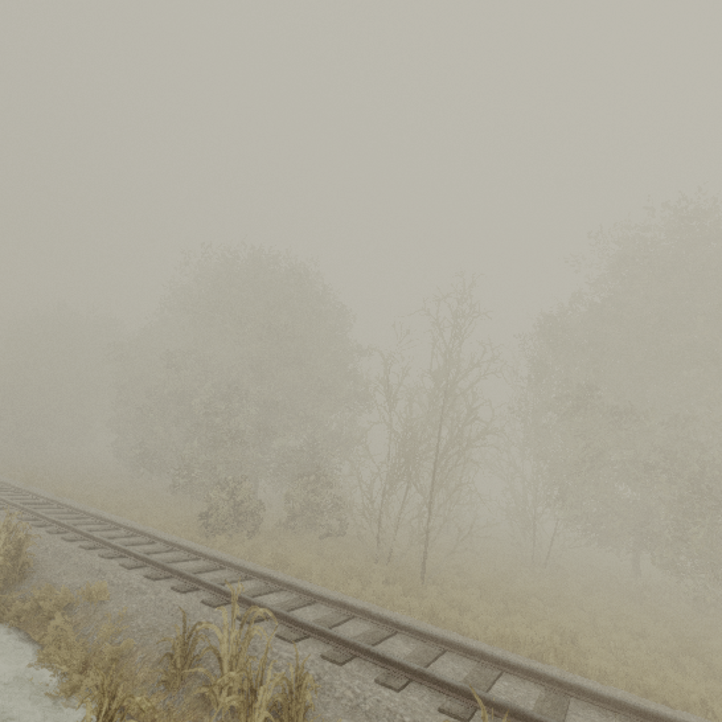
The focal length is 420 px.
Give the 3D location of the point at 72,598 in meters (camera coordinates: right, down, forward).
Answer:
(-5.60, 4.60, 7.95)

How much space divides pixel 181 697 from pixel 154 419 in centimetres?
2407

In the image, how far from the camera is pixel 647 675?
8384mm

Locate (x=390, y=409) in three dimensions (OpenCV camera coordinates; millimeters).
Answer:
(1060, 1825, 15745)

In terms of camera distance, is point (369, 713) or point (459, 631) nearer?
point (369, 713)

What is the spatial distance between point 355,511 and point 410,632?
75.9 feet

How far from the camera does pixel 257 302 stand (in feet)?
83.8

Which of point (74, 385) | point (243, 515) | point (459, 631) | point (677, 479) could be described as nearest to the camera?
point (459, 631)

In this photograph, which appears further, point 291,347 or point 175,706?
point 291,347

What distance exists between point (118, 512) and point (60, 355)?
92.1 ft

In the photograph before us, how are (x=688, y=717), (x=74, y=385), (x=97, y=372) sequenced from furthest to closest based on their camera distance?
(x=97, y=372)
(x=74, y=385)
(x=688, y=717)

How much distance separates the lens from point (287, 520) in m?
17.7

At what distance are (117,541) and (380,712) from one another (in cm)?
967

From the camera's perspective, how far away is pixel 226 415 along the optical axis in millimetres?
22917

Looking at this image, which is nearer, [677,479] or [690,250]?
[677,479]

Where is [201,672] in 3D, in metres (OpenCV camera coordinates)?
(-2.38, 4.63, 6.14)

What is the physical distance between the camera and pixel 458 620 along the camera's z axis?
10.9m

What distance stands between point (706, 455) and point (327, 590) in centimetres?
1376

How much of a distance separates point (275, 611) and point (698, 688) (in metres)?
8.01

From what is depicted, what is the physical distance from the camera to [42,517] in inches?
513
